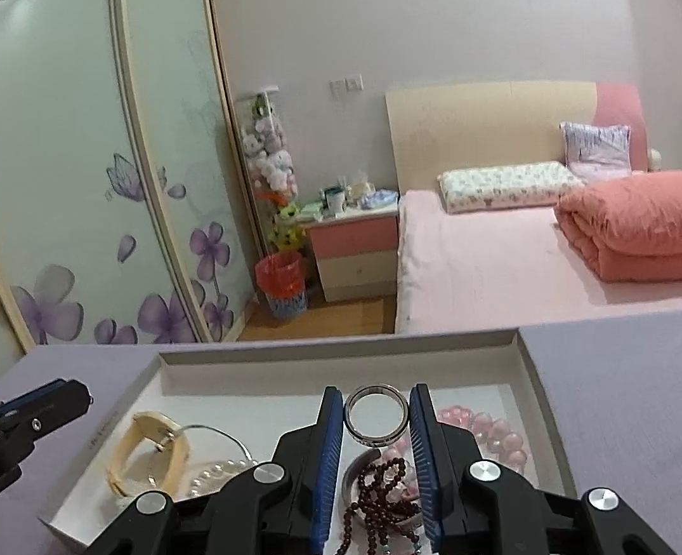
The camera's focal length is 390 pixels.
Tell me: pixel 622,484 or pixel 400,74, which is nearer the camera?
Pixel 622,484

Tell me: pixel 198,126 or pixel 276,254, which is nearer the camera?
Pixel 198,126

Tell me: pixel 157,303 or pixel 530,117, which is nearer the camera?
Pixel 157,303

